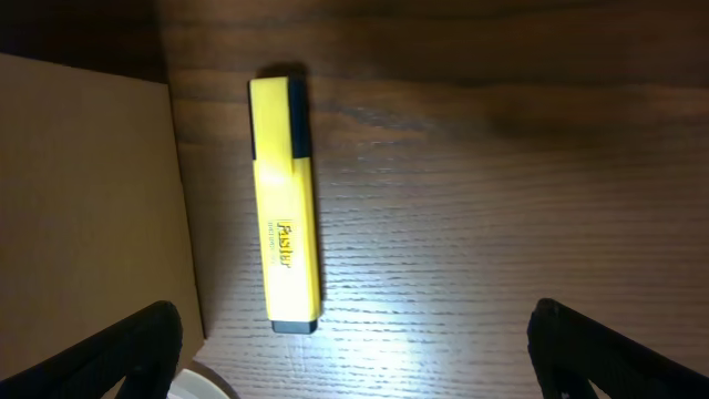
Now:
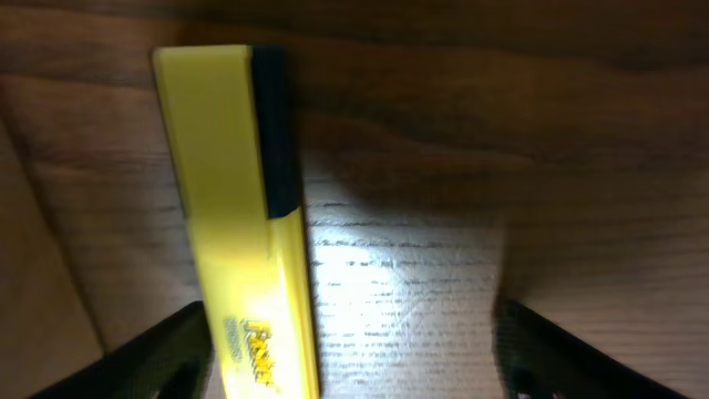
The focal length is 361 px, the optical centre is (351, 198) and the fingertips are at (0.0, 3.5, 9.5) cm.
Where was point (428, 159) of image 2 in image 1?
[375, 134]
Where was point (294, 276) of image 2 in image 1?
[304, 194]
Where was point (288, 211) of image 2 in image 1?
[303, 156]
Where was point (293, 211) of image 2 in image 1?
[305, 157]
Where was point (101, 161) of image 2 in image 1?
[212, 140]
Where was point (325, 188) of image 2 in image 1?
[324, 153]
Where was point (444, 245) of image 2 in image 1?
[389, 186]
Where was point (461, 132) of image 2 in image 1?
[390, 120]
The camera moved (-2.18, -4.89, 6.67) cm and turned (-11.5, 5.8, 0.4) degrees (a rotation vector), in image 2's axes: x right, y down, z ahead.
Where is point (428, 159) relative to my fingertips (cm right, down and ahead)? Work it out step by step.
Match in image 1: (375, 134)
Lens distortion: small
Corrected for the turn = (375, 134) rotated by (11.5, -5.8, -0.4) degrees = (338, 55)
Disparity in y = 55 − 159 = -104 px
Pixels from centre = 55 − 198 = -143 px
Depth = (focal length × move down − pixels from centre × move ahead) / disparity = (361 × (-4.89) − (-143) × 6.67) / (-104) = (-1765.29 − (-953.81)) / (-104) = -811.48 / (-104) = 7.8 cm
Right of the camera = (x − centre x) × depth / focal length = (428 − 351) × 7.8 / 361 = 1.7 cm
Down from the camera = (y − centre y) × depth / focal length = (159 − 198) × 7.8 / 361 = -0.8 cm
Offset = (right, down, depth) − fingertips = (1.7, -0.8, 7.8) − (0.0, 3.5, 9.5) = (1.7, -4.3, -1.7) cm
Is that point where the fingertips would close? no
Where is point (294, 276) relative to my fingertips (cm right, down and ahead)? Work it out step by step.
Match in image 1: (304, 194)
Lens distortion: small
Corrected for the turn = (304, 194) rotated by (11.5, -5.8, -0.4) degrees = (264, 120)
Disparity in y = 120 − 276 = -156 px
Pixels from centre = 120 − 198 = -78 px
Depth = (focal length × move down − pixels from centre × move ahead) / disparity = (361 × (-4.89) − (-78) × 6.67) / (-156) = (-1765.29 − (-520.26)) / (-156) = -1245.03 / (-156) = 8.0 cm
Right of the camera = (x − centre x) × depth / focal length = (294 − 351) × 8.0 / 361 = -1.3 cm
Down from the camera = (y − centre y) × depth / focal length = (276 − 198) × 8.0 / 361 = 1.7 cm
Offset = (right, down, depth) − fingertips = (-1.3, 1.7, 8.0) − (0.0, 3.5, 9.5) = (-1.3, -1.8, -1.5) cm
Is that point where the fingertips would close? no
